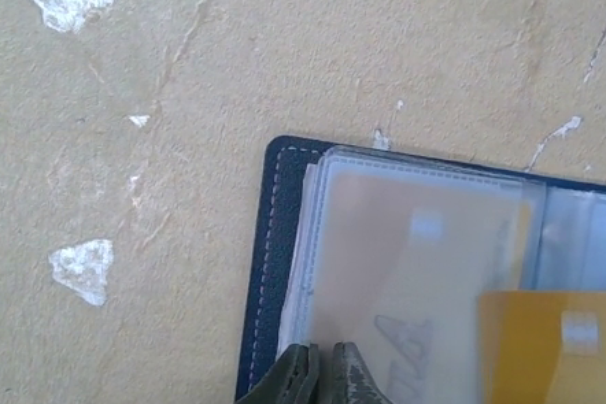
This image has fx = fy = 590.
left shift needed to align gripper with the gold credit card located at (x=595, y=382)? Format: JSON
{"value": false}
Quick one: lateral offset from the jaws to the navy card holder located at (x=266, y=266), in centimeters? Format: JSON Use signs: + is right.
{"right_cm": -1.6}
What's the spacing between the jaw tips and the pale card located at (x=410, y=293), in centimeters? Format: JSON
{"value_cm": 2.8}
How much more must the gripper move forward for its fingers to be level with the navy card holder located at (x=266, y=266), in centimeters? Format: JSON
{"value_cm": 2.3}
